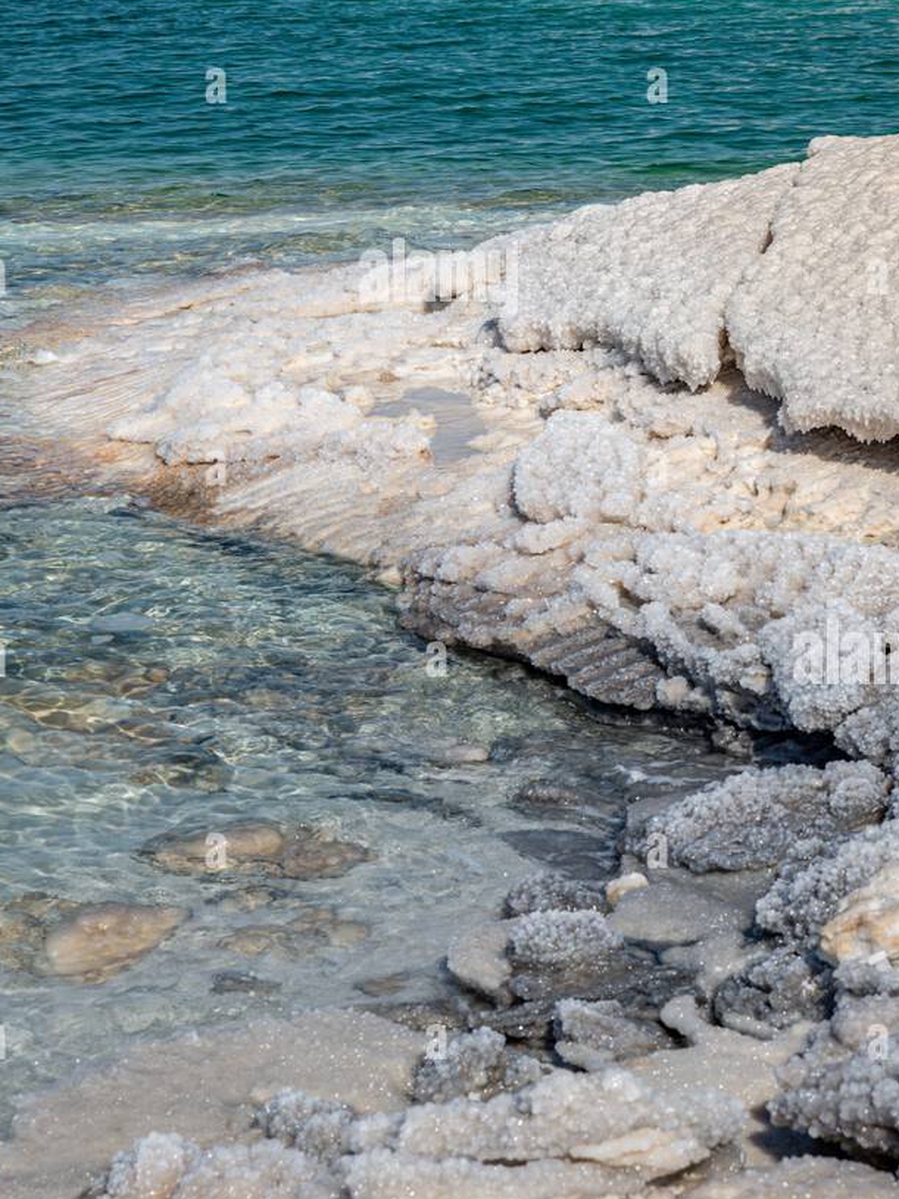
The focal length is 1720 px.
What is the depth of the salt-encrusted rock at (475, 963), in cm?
527.3
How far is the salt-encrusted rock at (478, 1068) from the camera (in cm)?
464.1
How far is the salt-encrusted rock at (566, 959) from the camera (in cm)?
524.2
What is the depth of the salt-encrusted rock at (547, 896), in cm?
562.5
